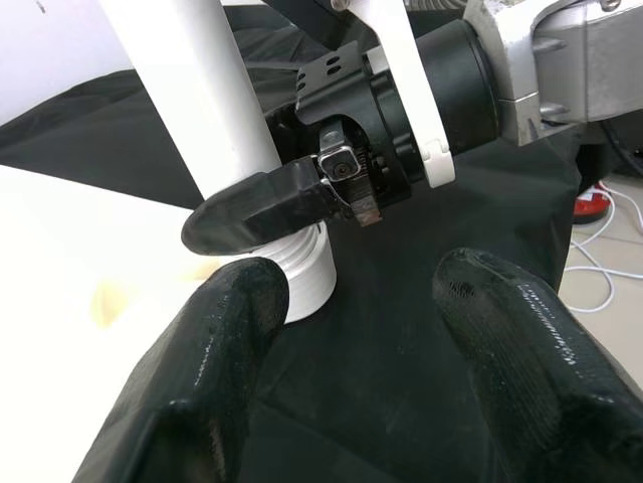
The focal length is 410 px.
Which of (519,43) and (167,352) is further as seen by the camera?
(519,43)

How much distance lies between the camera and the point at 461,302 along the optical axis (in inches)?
3.43

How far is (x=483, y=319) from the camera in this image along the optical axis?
0.077m

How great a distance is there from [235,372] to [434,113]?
0.102m

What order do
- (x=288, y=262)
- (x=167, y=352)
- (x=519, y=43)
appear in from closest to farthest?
1. (x=167, y=352)
2. (x=519, y=43)
3. (x=288, y=262)

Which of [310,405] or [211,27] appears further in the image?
[310,405]

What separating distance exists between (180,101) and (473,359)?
0.420ft

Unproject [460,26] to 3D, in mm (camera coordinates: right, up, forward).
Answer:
(46, 71, 135)

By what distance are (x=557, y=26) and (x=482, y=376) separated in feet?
0.346

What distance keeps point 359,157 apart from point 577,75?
0.071 m

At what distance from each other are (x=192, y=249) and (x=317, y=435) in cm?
9.9

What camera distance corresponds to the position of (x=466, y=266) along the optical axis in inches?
3.42

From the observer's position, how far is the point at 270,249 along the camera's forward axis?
6.61 inches

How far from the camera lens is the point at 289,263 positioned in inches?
7.22

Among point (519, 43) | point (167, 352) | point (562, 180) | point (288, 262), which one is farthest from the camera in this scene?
point (562, 180)

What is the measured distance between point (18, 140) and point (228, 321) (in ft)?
1.685

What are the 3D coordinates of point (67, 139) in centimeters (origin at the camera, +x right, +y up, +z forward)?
(-27.0, 10.5, 42.7)

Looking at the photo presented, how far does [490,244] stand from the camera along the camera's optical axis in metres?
0.238

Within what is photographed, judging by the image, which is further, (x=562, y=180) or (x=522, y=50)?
(x=562, y=180)

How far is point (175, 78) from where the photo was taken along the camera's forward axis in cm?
14.4

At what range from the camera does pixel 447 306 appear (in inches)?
3.73

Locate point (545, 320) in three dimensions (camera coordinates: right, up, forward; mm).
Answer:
(35, -13, 64)

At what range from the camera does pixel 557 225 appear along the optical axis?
0.241 m
